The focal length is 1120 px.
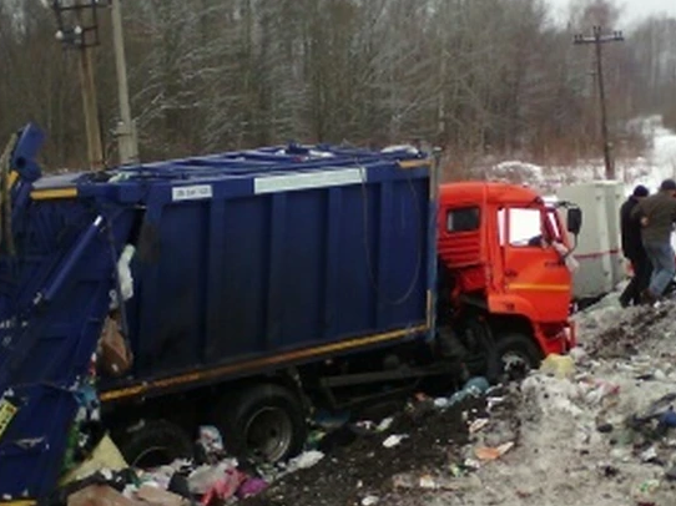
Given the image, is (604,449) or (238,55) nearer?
(604,449)

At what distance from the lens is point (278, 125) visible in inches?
1599

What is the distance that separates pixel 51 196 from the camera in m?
6.60

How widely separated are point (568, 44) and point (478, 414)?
58.0 m

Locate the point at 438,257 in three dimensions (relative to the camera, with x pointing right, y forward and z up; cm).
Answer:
(91, 1011, -4)

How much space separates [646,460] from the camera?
22.3ft

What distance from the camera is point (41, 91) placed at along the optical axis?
122 feet

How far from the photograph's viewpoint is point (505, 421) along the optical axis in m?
7.33

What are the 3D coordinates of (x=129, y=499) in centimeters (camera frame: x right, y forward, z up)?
(-125, 658, -147)

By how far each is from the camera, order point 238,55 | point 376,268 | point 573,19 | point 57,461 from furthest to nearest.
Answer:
point 573,19 → point 238,55 → point 376,268 → point 57,461

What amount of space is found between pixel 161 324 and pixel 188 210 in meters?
0.79

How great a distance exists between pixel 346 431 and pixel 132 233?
252 cm

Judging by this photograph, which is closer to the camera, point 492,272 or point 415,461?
point 415,461

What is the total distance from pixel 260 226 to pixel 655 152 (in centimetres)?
5102

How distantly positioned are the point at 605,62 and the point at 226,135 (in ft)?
134

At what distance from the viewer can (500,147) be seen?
54114 millimetres

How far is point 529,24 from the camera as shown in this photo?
6050 cm

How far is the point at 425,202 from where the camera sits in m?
9.28

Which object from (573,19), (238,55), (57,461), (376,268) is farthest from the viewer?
(573,19)

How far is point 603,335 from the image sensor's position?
12.0 metres

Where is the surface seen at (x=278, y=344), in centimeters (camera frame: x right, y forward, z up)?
(-44, 824, -68)

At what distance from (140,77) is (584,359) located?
29690 millimetres

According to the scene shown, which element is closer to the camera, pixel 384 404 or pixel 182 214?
pixel 182 214
